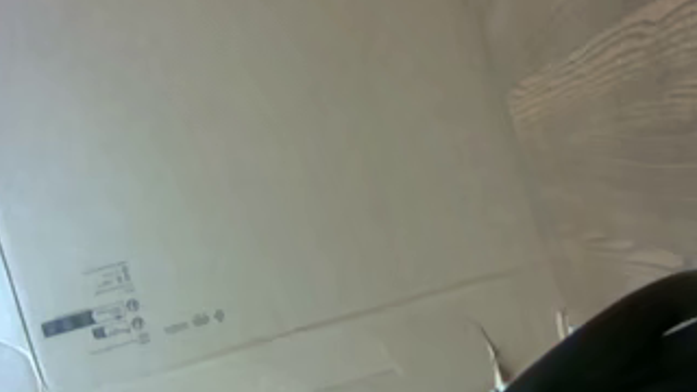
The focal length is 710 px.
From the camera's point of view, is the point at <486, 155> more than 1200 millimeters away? No
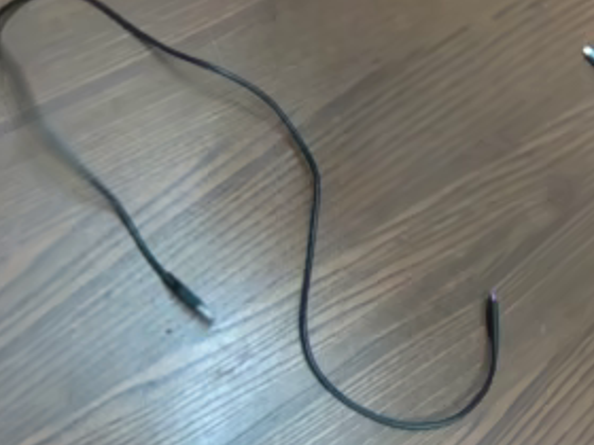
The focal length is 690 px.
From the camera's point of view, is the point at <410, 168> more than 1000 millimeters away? No
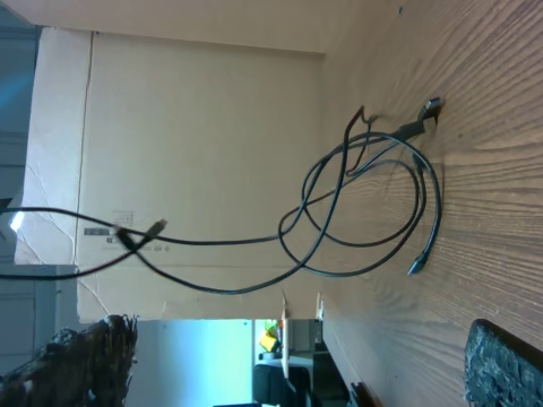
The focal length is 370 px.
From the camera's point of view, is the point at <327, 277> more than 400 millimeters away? Yes
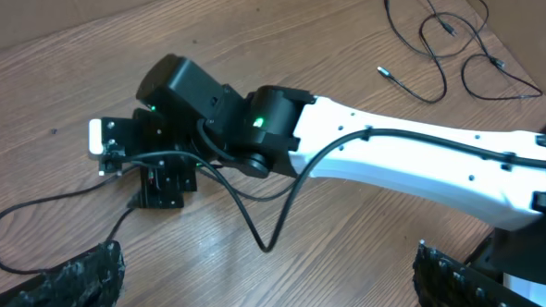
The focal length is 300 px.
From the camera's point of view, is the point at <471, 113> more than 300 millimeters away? Yes
